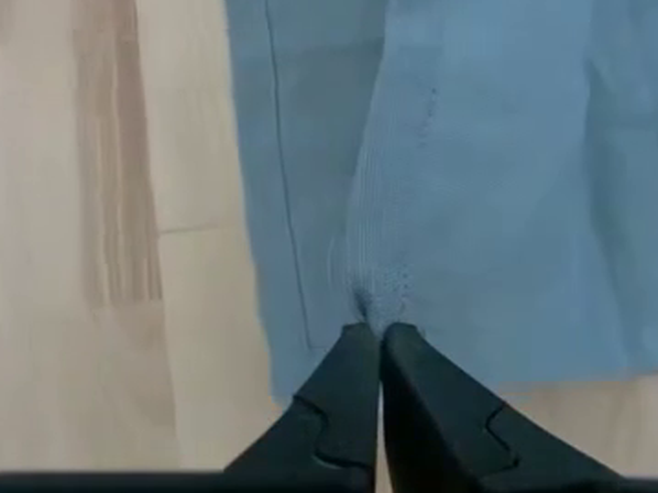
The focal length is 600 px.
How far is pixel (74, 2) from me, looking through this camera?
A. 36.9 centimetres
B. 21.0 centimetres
B.
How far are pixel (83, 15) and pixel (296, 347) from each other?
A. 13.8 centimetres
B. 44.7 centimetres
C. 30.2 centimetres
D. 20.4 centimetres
A.
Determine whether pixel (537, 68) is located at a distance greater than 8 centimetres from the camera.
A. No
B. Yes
B.
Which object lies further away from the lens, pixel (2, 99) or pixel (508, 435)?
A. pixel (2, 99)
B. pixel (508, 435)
A.
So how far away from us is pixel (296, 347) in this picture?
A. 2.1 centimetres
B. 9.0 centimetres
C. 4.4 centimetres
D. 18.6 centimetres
D.
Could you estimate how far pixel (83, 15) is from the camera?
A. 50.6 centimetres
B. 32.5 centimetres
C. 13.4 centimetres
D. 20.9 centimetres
D.
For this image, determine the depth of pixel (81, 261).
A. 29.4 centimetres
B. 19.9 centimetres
B.
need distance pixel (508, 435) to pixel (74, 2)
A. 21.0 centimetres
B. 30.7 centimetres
A.
